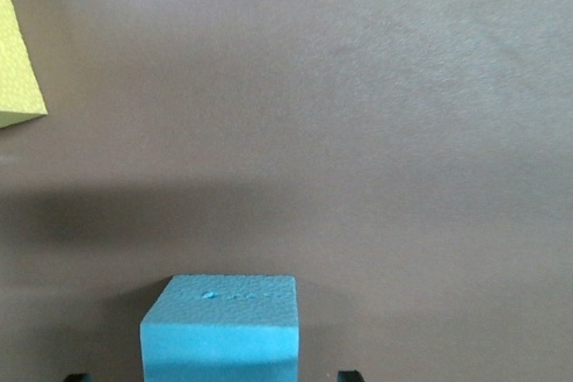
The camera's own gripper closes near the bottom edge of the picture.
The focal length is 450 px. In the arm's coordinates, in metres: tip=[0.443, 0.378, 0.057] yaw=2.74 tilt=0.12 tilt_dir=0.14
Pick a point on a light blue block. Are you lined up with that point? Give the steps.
Light blue block: at (222, 372)
Where the gripper would land: (216, 376)
Offset right in the picture ≈ 0.002 m
Offset up in the picture ≈ 0.002 m
Picture right, in the arm's axes = (cos(yaw), sin(yaw)) = (cos(2.74), sin(2.74)) = (-0.920, 0.391)
Picture up, in the arm's axes = (-sin(yaw), cos(yaw)) = (-0.391, -0.920)
Move = offset right * picture right + offset up * picture up = 0.002 * (-0.920, 0.391) + 0.002 * (-0.391, -0.920) = (-0.003, -0.001) m
New position = tip + move = (0.443, 0.378) + (-0.003, -0.001) = (0.440, 0.377) m
Length of the move = sqrt((-0.003)^2 + (-0.001)^2) = 0.003 m
Lined up (within 0.02 m)? 0.003 < 0.02, so yes
